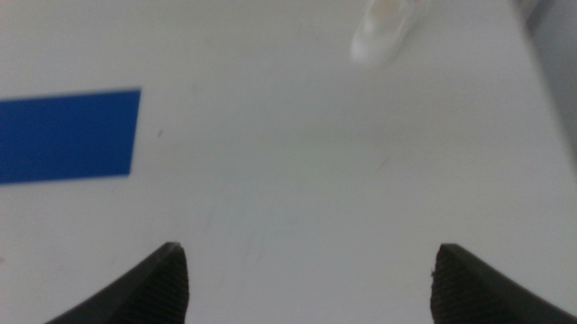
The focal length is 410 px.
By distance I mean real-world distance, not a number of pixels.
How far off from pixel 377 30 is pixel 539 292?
0.924 feet

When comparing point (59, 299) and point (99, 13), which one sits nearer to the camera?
point (59, 299)

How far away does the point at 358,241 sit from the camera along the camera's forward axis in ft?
1.098

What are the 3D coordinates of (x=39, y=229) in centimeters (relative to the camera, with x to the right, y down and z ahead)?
(-21.4, 5.7, 36.0)

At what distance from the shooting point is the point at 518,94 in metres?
0.386

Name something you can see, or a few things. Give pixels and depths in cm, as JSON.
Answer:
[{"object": "shoe", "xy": [387, 28], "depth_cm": 42.6}, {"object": "mat", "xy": [68, 135], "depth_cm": 40.7}]

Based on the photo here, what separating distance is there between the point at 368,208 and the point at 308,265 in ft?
0.232

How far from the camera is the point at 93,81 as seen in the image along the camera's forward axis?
17.20 inches

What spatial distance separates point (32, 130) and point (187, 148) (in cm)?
16.4

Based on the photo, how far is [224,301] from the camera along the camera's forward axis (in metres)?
0.321

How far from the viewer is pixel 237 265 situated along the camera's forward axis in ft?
1.093

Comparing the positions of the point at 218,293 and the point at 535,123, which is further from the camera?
the point at 535,123

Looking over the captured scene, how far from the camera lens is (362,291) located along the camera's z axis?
0.317 metres

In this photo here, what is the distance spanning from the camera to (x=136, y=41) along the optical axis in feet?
1.509

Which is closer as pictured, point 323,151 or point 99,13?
point 323,151

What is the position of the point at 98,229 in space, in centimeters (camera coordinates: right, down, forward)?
(-16.0, 5.7, 35.7)

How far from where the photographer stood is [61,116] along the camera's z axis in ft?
1.374

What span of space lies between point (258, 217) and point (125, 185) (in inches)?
5.04
